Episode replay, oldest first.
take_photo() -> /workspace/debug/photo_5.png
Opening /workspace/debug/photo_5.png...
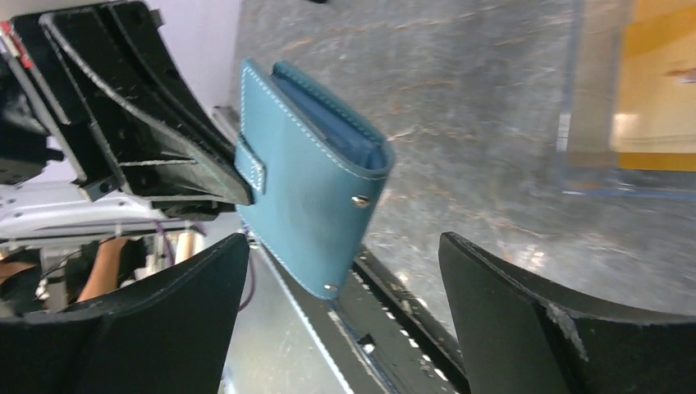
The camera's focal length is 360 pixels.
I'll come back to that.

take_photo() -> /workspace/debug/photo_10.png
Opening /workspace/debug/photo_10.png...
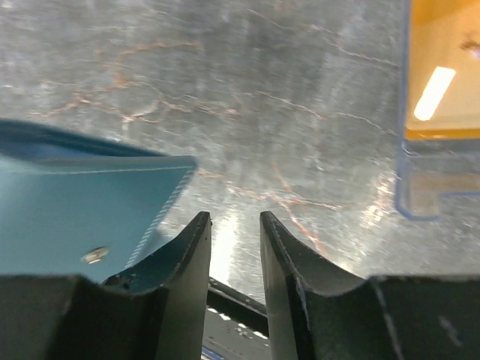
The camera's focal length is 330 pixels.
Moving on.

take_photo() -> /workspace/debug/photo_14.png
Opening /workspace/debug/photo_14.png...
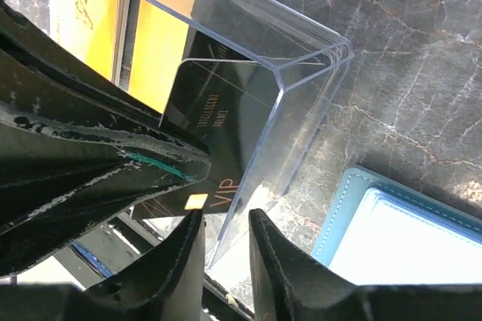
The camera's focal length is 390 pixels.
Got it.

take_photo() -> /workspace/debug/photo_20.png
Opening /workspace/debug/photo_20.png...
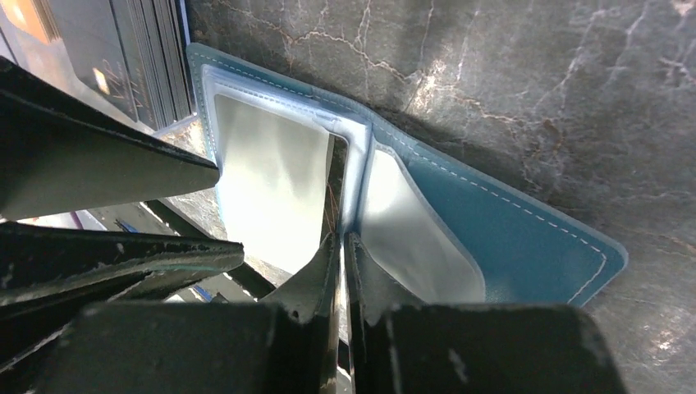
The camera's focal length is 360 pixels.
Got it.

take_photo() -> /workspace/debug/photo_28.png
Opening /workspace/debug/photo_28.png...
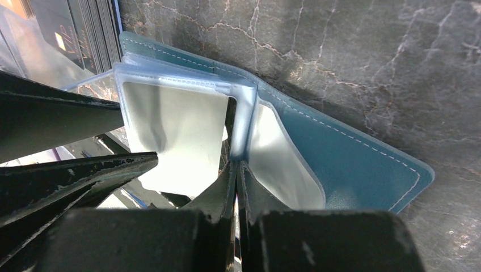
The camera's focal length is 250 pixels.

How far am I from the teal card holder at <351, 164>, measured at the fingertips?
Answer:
6.8 cm.
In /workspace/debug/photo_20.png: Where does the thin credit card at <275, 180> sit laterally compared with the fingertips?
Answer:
3.0 cm to the left.
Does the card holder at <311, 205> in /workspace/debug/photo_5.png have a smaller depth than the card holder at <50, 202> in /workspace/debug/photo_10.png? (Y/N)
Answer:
N.
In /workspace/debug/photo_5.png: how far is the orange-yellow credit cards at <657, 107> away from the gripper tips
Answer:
15.3 cm.
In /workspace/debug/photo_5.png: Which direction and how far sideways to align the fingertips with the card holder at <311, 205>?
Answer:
1.5 cm to the left.
